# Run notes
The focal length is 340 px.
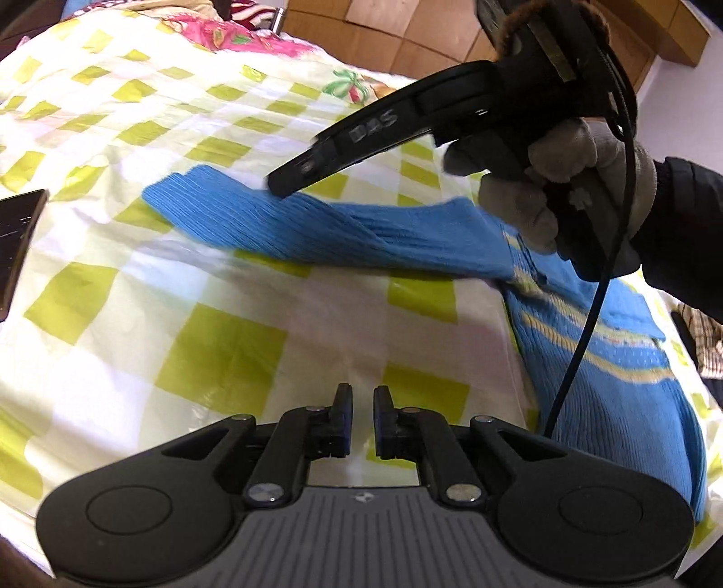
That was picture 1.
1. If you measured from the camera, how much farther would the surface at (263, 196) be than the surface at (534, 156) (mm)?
around 116 mm
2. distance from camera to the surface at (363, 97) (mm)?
around 576 mm
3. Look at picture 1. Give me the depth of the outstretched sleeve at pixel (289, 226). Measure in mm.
around 230 mm
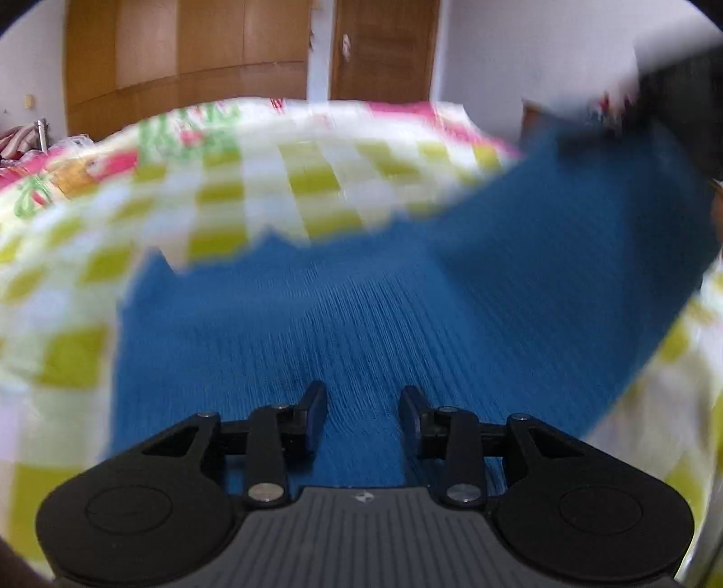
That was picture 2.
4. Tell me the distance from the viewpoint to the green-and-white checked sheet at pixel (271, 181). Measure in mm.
around 372 mm
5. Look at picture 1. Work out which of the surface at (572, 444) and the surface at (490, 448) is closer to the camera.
the surface at (490, 448)
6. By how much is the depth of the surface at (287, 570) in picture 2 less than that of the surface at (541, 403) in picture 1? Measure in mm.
172 mm
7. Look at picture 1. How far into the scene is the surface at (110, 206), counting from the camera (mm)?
around 203 mm
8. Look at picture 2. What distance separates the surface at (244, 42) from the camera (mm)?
around 1465 mm
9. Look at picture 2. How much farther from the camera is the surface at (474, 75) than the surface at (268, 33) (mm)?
around 583 mm
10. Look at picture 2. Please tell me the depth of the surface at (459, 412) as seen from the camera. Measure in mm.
around 99 mm
